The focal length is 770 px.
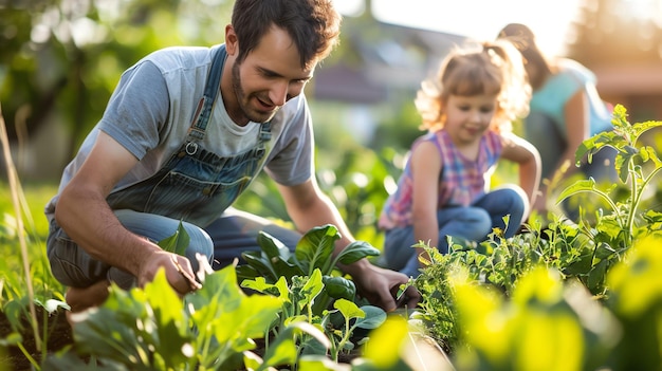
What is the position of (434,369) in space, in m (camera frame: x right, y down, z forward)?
(0.19, 0.34, 1.40)

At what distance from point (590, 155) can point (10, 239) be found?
2926 millimetres

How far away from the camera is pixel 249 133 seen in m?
2.55

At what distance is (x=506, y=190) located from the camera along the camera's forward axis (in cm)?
346

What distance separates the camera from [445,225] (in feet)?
11.5

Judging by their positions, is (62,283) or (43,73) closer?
(62,283)

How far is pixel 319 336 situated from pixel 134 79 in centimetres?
128

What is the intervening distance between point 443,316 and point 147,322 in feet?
2.60

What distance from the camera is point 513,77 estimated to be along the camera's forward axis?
12.1ft

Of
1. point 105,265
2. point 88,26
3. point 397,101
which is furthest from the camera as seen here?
point 397,101

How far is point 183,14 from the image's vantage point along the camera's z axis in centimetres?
1605

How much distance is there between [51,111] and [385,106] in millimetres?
18389

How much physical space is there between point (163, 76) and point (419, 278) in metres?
1.01

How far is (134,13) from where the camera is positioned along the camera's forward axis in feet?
53.2

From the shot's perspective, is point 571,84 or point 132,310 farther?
point 571,84

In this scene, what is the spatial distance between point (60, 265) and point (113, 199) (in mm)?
327

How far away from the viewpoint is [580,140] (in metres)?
4.26

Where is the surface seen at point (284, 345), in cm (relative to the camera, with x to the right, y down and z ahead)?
(-8, 27, 129)

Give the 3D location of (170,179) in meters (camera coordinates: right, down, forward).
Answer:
(-0.53, -0.02, 2.53)

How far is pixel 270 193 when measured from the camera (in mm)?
4922

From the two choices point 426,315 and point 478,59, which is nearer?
point 426,315

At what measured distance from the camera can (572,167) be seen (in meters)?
4.71

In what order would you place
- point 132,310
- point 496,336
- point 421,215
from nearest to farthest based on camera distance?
point 496,336
point 132,310
point 421,215
